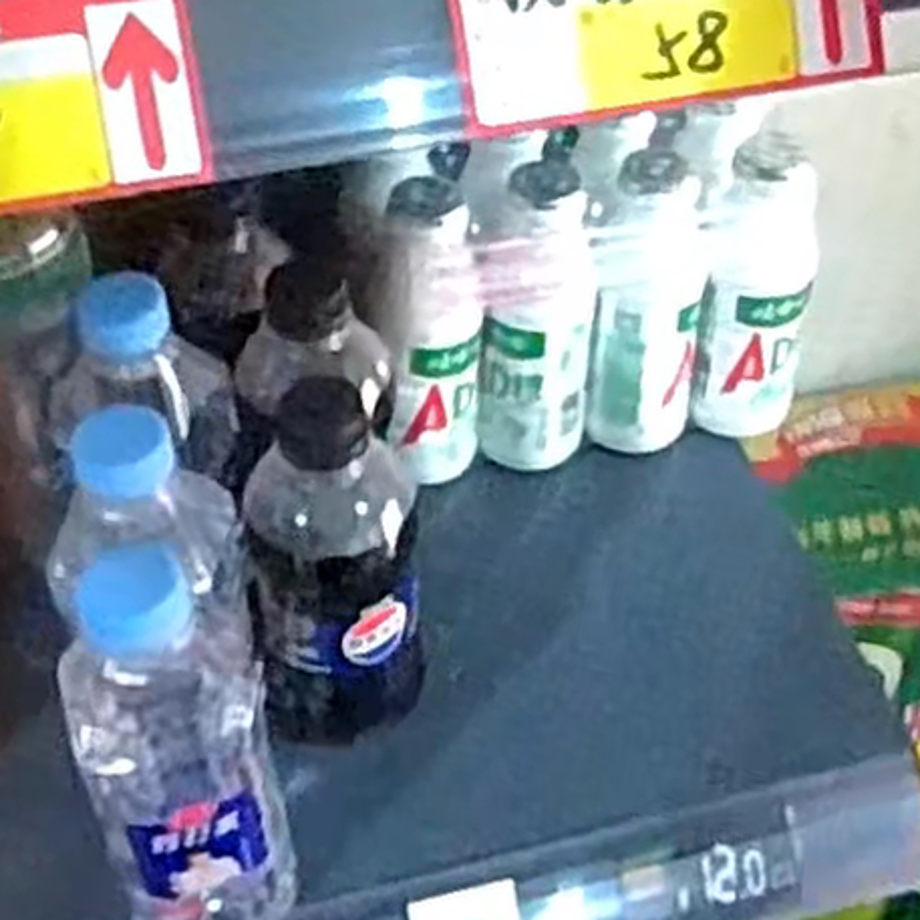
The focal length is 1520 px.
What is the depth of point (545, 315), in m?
0.642
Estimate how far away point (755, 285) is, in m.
0.655
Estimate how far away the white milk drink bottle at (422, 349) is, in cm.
65.0
